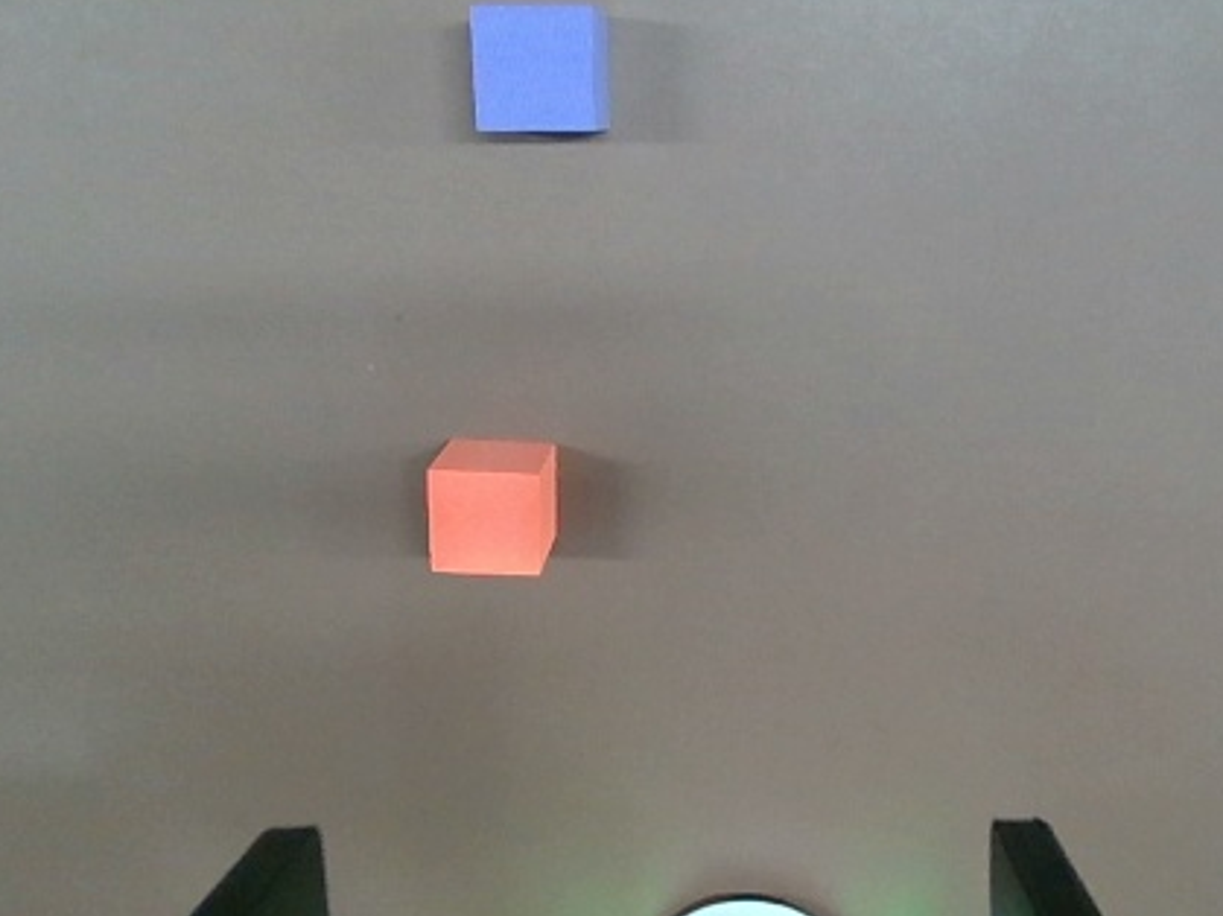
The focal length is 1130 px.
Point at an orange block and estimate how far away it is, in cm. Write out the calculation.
Location: (488, 485)
Edges: (491, 441), (491, 573)
Size in the image = 573 - 441 = 132 px
Actual size ~ 7.7 cm
Depth = focal length * actual size / size in the image = 1130 * 7.7 / 132 = 65.9 cm
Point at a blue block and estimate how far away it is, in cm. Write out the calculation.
Location: (541, 53)
Edges: (474, 70), (605, 70)
Size in the image = 605 - 474 = 131 px
Actual size ~ 6.5 cm
Depth = focal length * actual size / size in the image = 1130 * 6.5 / 131 = 56.1 cm
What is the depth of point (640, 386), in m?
0.66
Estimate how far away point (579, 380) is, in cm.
66.4
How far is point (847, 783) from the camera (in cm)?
73.5
